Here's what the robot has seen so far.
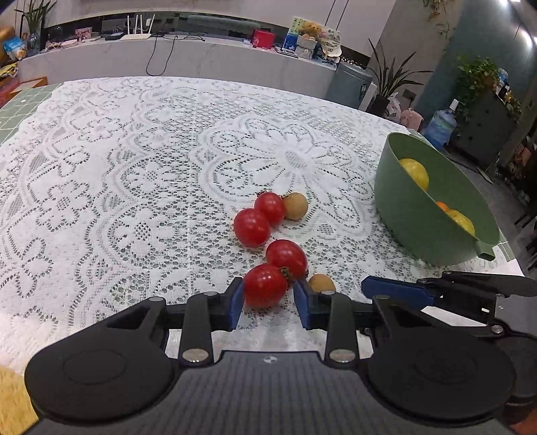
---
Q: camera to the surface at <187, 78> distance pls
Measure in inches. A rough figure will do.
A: about 17 inches
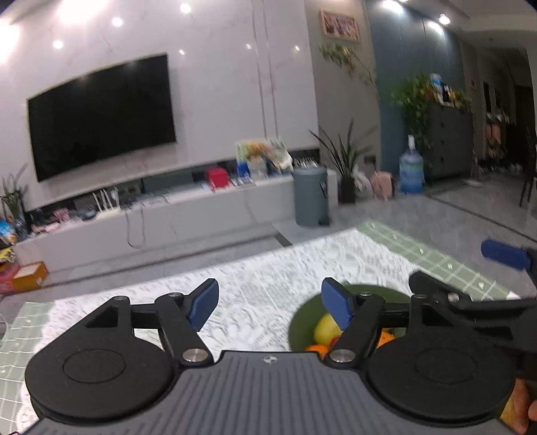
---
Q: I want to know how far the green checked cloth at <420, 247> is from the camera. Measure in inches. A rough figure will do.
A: about 23 inches
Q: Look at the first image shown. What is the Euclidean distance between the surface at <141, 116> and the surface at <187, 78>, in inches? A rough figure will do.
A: about 8 inches
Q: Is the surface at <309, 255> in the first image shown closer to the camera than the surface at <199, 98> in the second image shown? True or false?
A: true
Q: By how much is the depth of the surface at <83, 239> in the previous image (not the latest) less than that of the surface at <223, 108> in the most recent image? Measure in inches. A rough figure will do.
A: 63 inches
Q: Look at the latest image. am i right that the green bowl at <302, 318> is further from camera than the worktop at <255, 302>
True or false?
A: false
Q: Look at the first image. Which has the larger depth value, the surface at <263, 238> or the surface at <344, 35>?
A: the surface at <344, 35>
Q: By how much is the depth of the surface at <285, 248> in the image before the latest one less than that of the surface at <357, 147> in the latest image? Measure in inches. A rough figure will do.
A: 81 inches
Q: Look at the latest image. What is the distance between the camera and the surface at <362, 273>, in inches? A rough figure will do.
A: about 20 inches
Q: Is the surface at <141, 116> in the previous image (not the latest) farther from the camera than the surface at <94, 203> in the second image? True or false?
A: false
